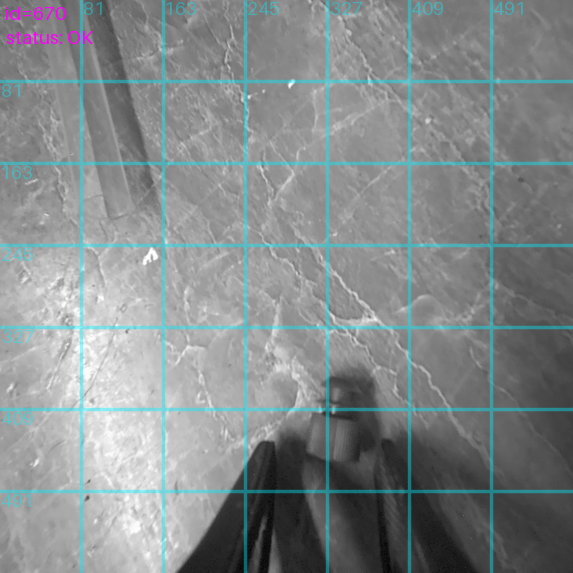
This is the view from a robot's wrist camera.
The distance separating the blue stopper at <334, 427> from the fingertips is 0.6 in.
